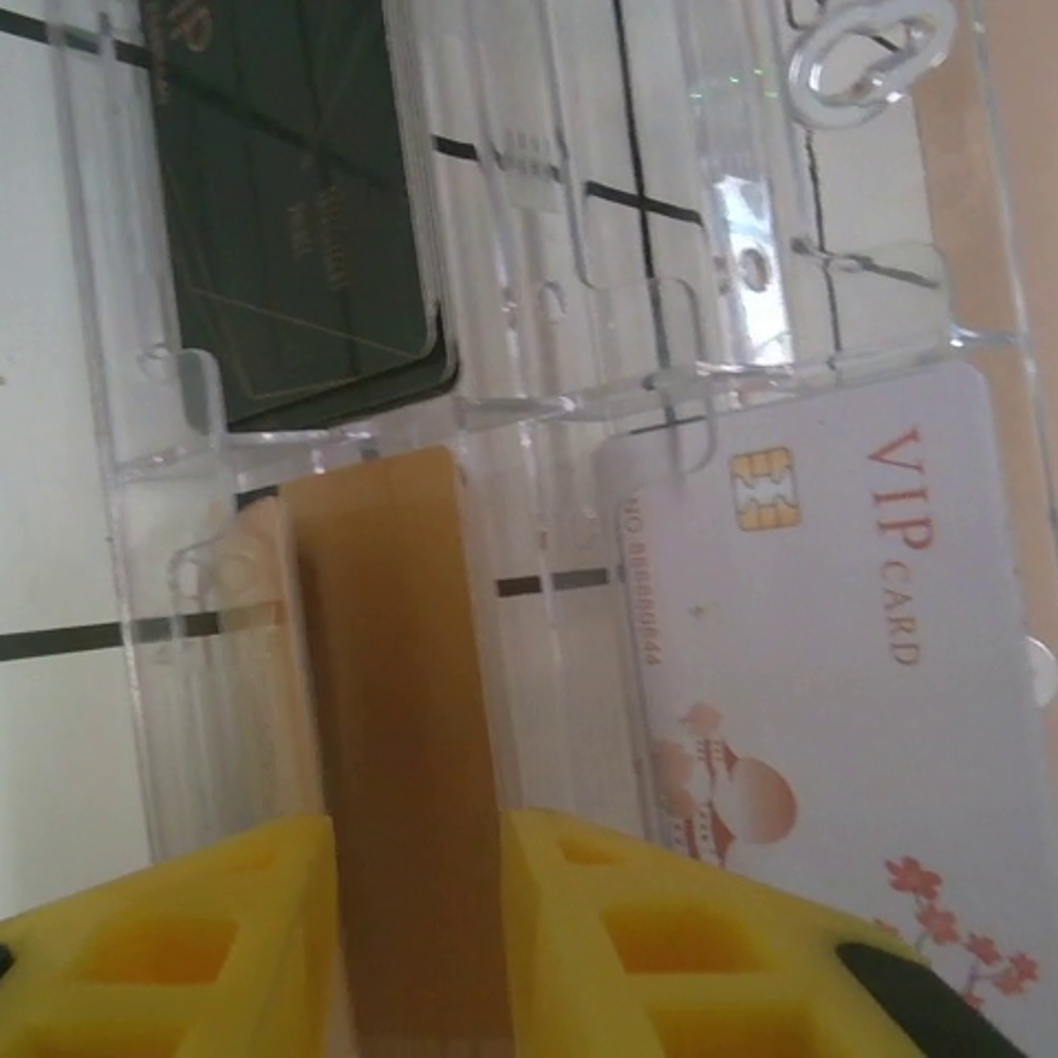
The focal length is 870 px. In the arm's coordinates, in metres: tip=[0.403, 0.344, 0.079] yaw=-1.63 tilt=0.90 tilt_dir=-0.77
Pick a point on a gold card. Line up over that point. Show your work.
Gold card: at (400, 752)
Where the gripper would land: (177, 806)
Gap right in the picture: about 0.015 m
Gap up in the picture: about 0.009 m
Picture right, in the arm's axes = (cos(yaw), sin(yaw)) = (cos(-1.63), sin(-1.63)) = (-0.059, -0.998)
Picture up, in the arm's axes = (-sin(yaw), cos(yaw)) = (0.998, -0.059)
Move = gap right * picture right + gap up * picture up = 0.015 * (-0.059, -0.998) + 0.009 * (0.998, -0.059) = (0.008, -0.016) m
Target = tip + move = (0.403, 0.344) + (0.008, -0.016) = (0.411, 0.328) m
Length of the move = sqrt(0.008^2 + (-0.016)^2) = 0.018 m
Lined up already (within 0.02 m)? 0.018 < 0.02, so yes
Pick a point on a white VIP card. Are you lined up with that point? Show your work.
White VIP card: at (845, 662)
Where the gripper would land: (177, 806)
Gap right in the picture: about 0.060 m
Gap up in the picture: about 0.020 m
Picture right, in the arm's axes = (cos(yaw), sin(yaw)) = (cos(-1.63), sin(-1.63)) = (-0.059, -0.998)
Picture up, in the arm's axes = (-sin(yaw), cos(yaw)) = (0.998, -0.059)
Move = gap right * picture right + gap up * picture up = 0.060 * (-0.059, -0.998) + 0.020 * (0.998, -0.059) = (0.016, -0.061) m
Target = tip + move = (0.403, 0.344) + (0.016, -0.061) = (0.419, 0.283) m
Length of the move = sqrt(0.016^2 + (-0.061)^2) = 0.063 m
Lined up (within 0.02 m)? 0.063 >= 0.02, so no
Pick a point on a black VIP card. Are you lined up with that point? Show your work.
Black VIP card: at (305, 199)
Where the gripper would land: (177, 806)
Gap right in the picture: about 0.000 m
Gap up in the picture: about 0.087 m
Picture right, in the arm's axes = (cos(yaw), sin(yaw)) = (cos(-1.63), sin(-1.63)) = (-0.059, -0.998)
Picture up, in the arm's axes = (-sin(yaw), cos(yaw)) = (0.998, -0.059)
Move = gap right * picture right + gap up * picture up = 0.000 * (-0.059, -0.998) + 0.087 * (0.998, -0.059) = (0.087, -0.005) m
Target = tip + move = (0.403, 0.344) + (0.087, -0.005) = (0.490, 0.339) m
Length of the move = sqrt(0.087^2 + (-0.005)^2) = 0.087 m
Lined up (within 0.02 m)? 0.087 >= 0.02, so no
